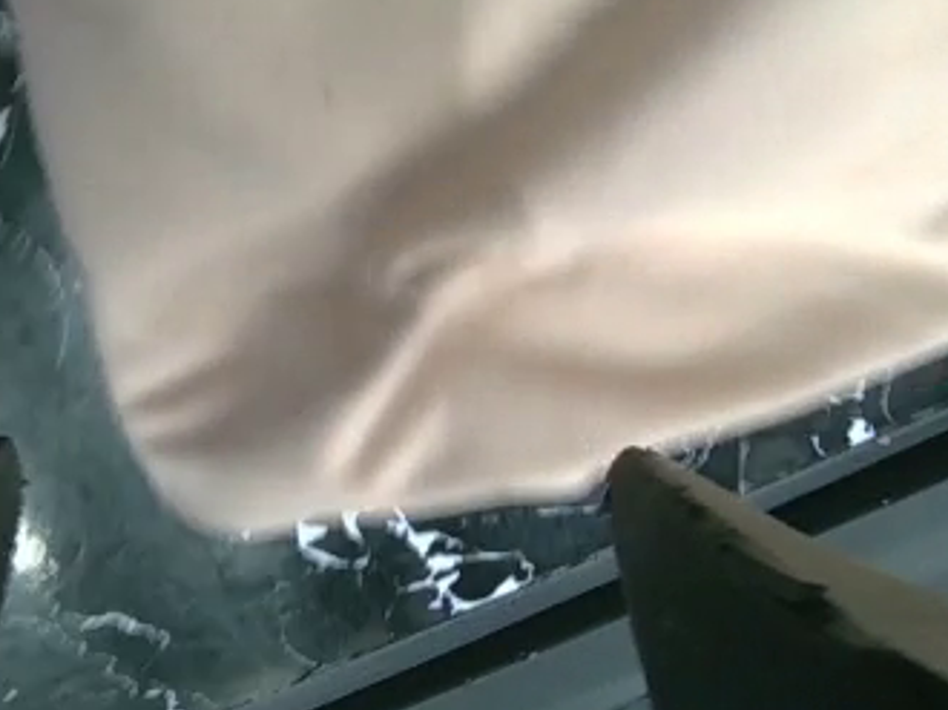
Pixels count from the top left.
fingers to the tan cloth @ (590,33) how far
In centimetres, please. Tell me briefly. Right now, the tan cloth @ (590,33) is 6.4 cm from the gripper tips.
